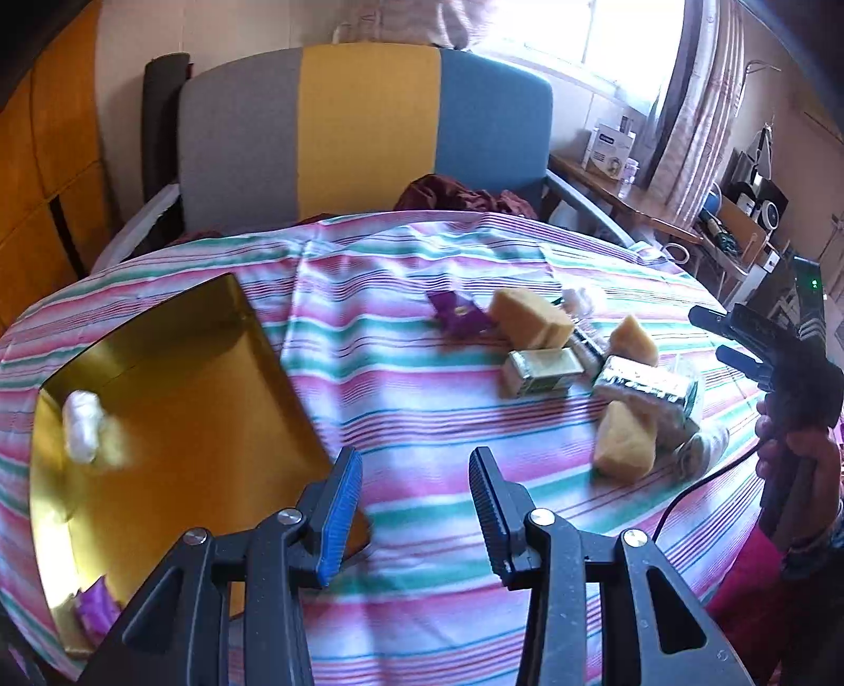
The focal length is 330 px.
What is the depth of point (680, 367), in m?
0.276
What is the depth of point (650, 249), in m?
0.606
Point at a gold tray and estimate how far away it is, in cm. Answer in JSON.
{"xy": [209, 439], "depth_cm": 22.3}
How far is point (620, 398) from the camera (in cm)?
26.1
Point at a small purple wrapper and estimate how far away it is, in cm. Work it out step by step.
Location: (461, 317)
Opposite edges: (434, 291), (477, 333)
Apparent size = √((477 − 434)² + (333 − 291)²) = 60 px
Actual size ≈ 6.0 cm
Distance = focal length × actual size / apparent size = 330 × 6.0 / 60 = 33.0 cm
